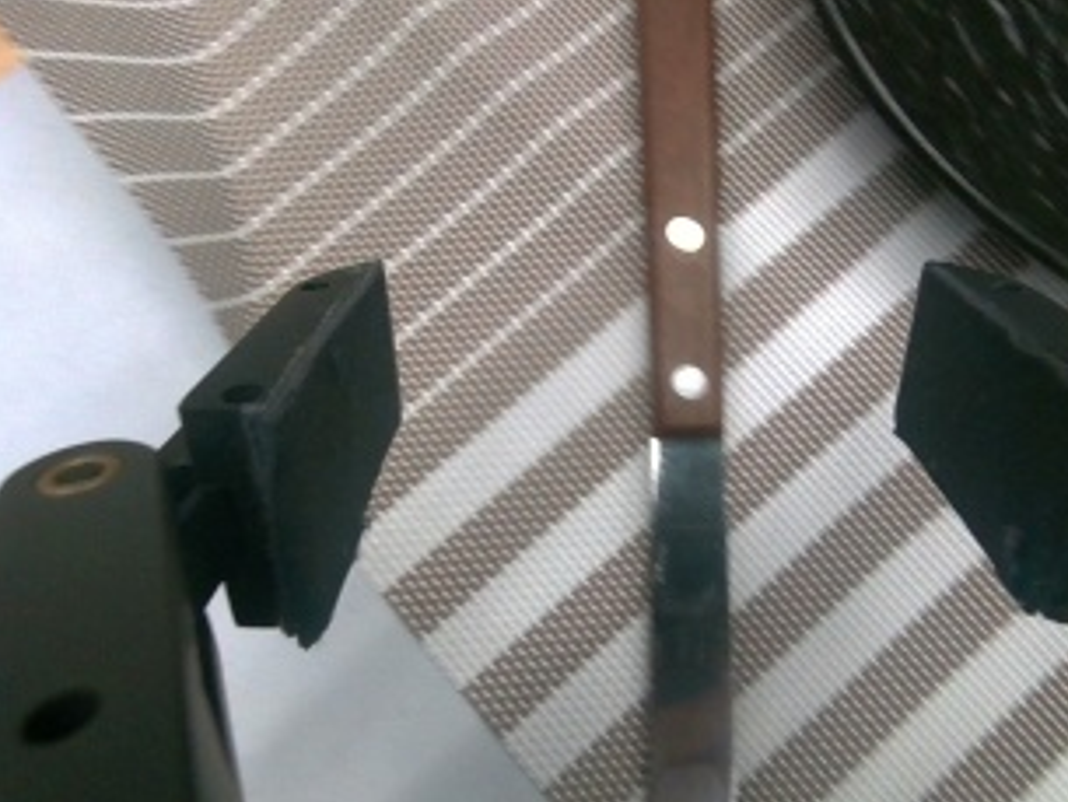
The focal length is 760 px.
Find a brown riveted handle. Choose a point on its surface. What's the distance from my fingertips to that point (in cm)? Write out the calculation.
Where the fingertips would meet: at (636, 352), depth: about 10.8 cm
Brown riveted handle: at (677, 29), depth: about 15.3 cm
Forward = object depth - fingertip depth = 15.3 - 10.8 = 4.5 cm
Right of the fingertips: about 1.0 cm
Down from the fingertips: about -6.7 cm
Distance = sqrt(forward^2 + right^2 + down^2) = sqrt(4.5^2 + 1.0^2 + (-6.7)^2) = 8.1 cm
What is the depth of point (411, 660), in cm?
13.9
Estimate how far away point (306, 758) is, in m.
0.137
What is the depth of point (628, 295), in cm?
14.9
